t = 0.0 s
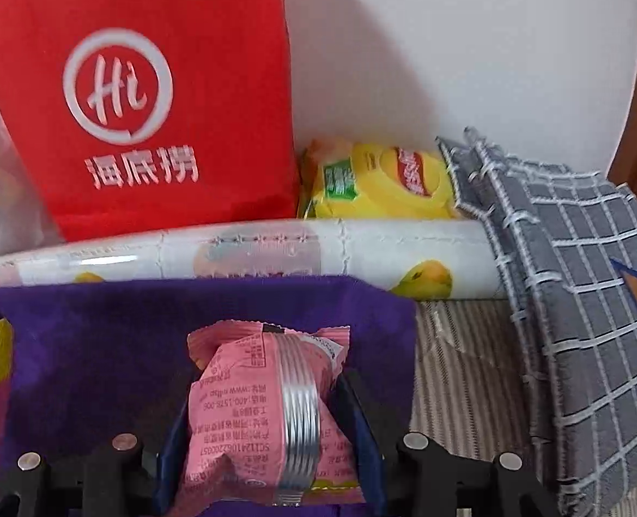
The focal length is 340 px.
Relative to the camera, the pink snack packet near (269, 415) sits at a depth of 77 mm.
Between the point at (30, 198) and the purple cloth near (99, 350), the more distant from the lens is the point at (30, 198).
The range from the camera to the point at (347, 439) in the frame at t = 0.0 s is 85 mm.
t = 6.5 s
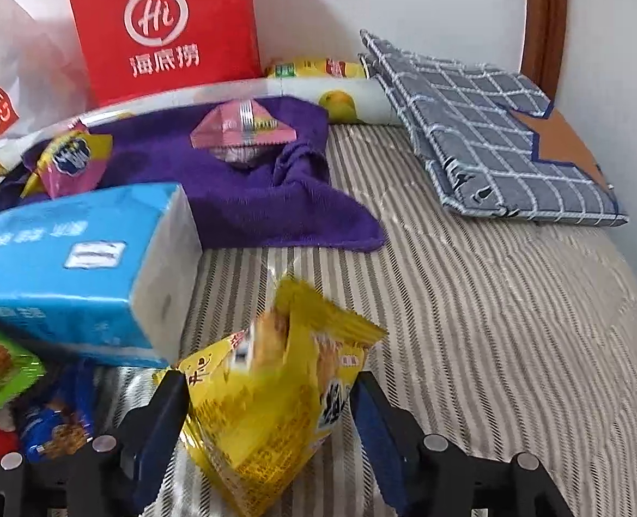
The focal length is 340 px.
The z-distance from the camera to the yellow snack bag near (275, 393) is 92 mm.
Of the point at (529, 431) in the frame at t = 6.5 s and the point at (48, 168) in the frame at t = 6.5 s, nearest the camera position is the point at (529, 431) in the frame at t = 6.5 s.
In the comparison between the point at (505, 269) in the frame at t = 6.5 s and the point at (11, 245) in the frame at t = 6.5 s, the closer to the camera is the point at (11, 245) in the frame at t = 6.5 s.
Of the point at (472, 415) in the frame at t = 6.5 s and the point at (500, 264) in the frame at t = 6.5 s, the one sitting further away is the point at (500, 264) in the frame at t = 6.5 s.
